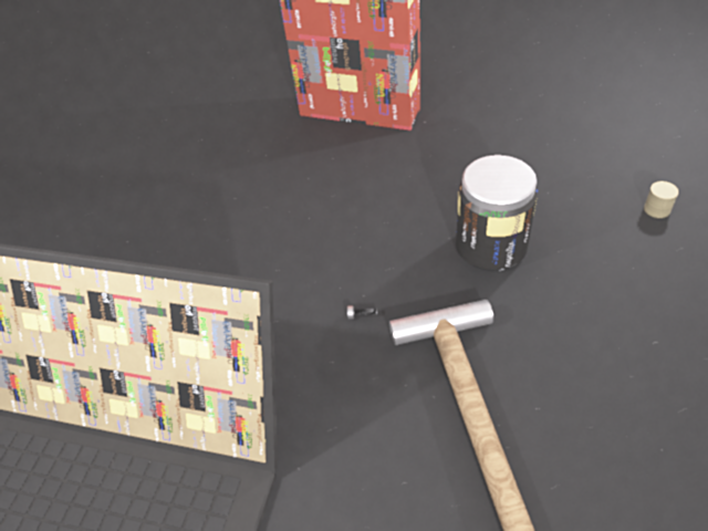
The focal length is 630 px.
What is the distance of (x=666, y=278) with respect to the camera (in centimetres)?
72.0

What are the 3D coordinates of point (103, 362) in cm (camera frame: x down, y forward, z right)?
(9.2, 59.5, -23.8)

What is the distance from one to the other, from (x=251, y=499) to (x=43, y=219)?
53.1 cm

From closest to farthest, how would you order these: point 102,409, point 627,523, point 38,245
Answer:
point 627,523, point 102,409, point 38,245

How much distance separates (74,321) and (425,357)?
35.3 centimetres

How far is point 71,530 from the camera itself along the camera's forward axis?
1.883ft

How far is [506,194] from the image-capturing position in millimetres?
670

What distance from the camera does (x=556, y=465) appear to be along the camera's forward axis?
0.589m

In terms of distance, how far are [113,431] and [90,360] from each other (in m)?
0.083

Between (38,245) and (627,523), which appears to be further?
(38,245)

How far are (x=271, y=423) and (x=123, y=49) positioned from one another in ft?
2.906

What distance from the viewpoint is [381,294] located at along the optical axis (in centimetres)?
73.9

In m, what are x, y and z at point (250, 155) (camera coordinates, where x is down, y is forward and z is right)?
(-0.164, 0.932, -0.154)

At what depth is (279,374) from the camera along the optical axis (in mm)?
679

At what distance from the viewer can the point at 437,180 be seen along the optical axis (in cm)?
86.0

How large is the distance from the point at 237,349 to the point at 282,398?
0.132m

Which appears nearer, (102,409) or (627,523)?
(627,523)

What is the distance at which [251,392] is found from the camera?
564 mm

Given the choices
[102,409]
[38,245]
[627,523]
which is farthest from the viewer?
[38,245]

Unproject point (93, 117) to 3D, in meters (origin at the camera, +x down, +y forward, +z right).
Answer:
(-0.243, 1.031, -0.428)

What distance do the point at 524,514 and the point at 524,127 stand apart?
573 millimetres

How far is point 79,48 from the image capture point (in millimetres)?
1188
